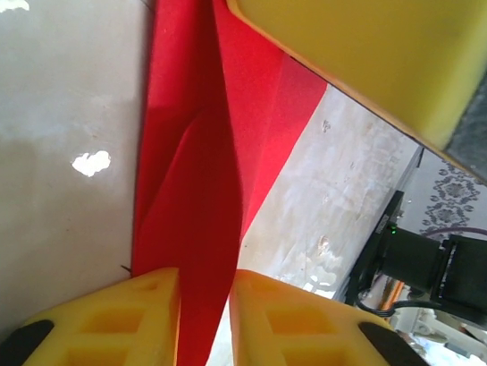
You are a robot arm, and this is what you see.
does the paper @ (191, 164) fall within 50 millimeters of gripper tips Yes
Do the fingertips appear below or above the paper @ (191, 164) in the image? Below
